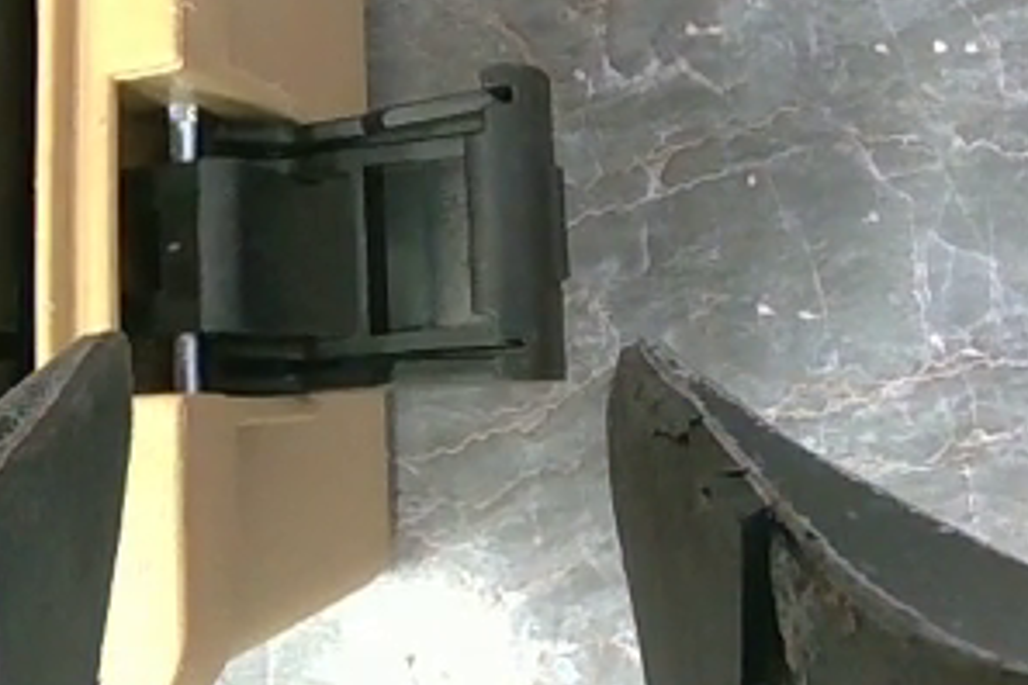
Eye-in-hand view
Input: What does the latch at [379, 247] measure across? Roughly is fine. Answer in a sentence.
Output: In reality, the latch at [379, 247] is 0.05 meters wide.
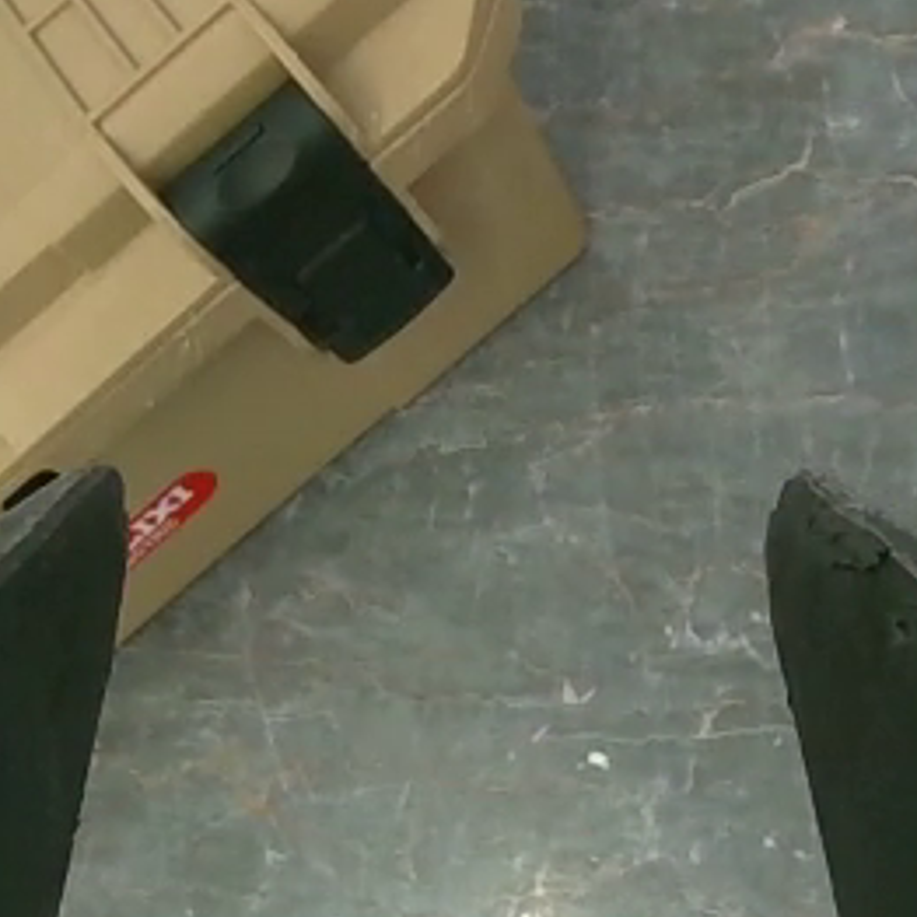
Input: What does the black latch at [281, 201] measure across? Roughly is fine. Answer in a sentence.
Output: In reality, the black latch at [281, 201] is 0.05 meters wide.
